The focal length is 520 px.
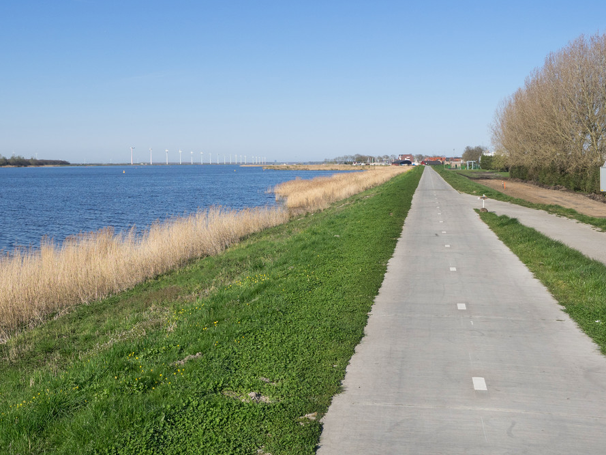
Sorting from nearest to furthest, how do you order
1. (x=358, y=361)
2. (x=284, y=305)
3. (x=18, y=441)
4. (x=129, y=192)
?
1. (x=18, y=441)
2. (x=358, y=361)
3. (x=284, y=305)
4. (x=129, y=192)

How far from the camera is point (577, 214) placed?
907 inches

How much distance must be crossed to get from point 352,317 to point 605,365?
11.6ft

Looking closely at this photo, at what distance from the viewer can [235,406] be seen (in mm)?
5396

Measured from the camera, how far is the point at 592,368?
6.51 m

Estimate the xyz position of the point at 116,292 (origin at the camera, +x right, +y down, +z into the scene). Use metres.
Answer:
(-5.31, 1.84, 14.70)

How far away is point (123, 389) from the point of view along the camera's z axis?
19.5 ft

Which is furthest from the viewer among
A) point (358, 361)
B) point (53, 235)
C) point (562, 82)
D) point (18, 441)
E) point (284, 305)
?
point (562, 82)

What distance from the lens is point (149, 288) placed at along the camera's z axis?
47.8ft

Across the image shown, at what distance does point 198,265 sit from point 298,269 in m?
6.00

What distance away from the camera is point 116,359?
7.02 m

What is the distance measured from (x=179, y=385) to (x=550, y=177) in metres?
50.4

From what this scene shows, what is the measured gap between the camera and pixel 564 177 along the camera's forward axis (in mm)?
45920

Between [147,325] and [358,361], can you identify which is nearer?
[358,361]

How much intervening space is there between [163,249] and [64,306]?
494 cm

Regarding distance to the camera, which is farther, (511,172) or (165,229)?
(511,172)

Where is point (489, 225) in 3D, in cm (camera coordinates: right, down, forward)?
(729, -8, 2067)

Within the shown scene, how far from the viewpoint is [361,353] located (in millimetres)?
7025

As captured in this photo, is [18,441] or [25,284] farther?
[25,284]

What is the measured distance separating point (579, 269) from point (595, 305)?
2270 millimetres

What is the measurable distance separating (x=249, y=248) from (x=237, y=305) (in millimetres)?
9655

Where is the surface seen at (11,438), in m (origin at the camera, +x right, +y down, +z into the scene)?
(-2.84, 2.06, 5.06)

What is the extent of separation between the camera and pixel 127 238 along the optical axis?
20.1 m
